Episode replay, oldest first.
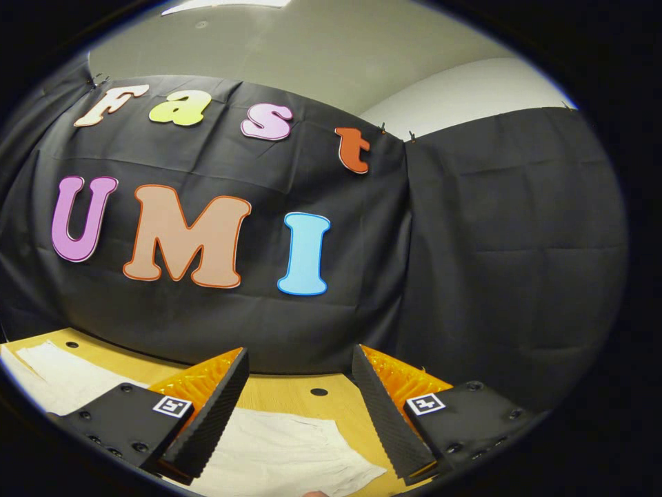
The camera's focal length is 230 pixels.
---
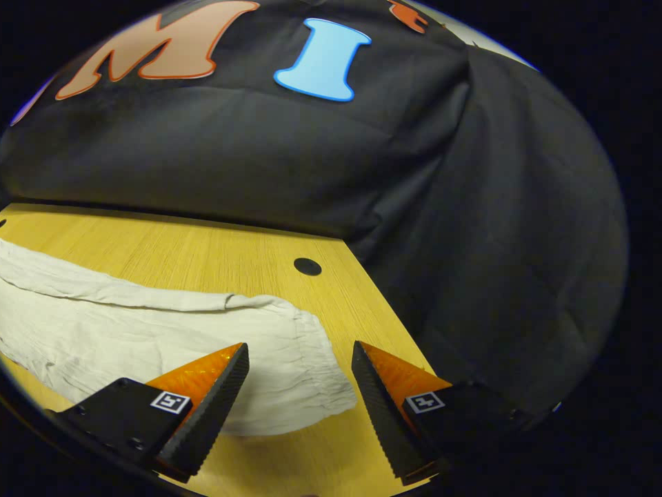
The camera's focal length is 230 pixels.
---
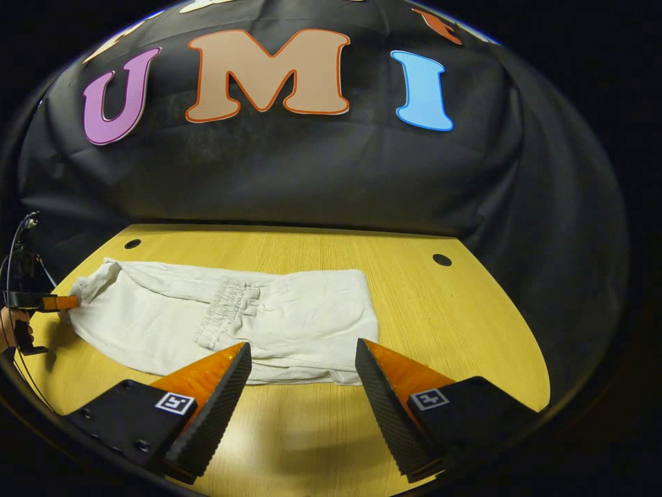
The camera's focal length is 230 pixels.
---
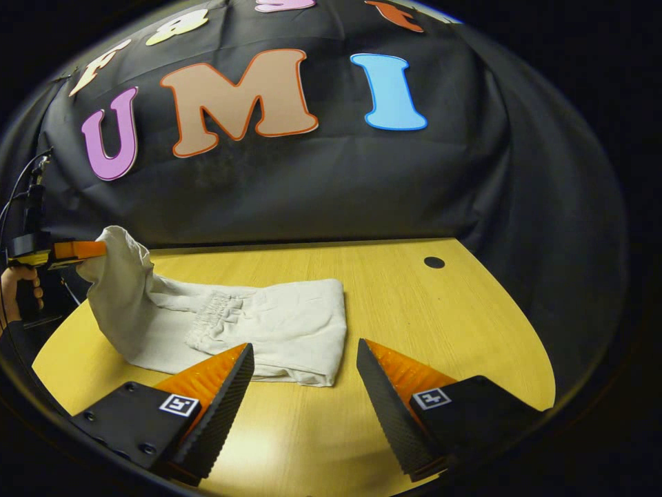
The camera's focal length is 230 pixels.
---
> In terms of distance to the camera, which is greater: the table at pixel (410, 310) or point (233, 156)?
Point (233, 156), by depth.
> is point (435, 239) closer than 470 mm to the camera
no
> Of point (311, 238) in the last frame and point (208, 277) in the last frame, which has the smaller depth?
point (208, 277) in the last frame
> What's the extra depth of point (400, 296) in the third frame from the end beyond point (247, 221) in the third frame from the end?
by 192 mm
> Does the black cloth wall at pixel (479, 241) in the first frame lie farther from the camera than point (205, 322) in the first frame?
yes
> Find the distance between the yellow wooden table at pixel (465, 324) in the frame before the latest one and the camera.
Maybe 340 mm.
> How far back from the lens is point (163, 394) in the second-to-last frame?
Point (163, 394) in the second-to-last frame sits about 52 mm away.
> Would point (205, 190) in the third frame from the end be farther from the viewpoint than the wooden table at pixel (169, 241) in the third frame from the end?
yes
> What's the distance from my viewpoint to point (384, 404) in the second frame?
Depth: 71 mm.
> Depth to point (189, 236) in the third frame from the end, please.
Approximately 335 mm.
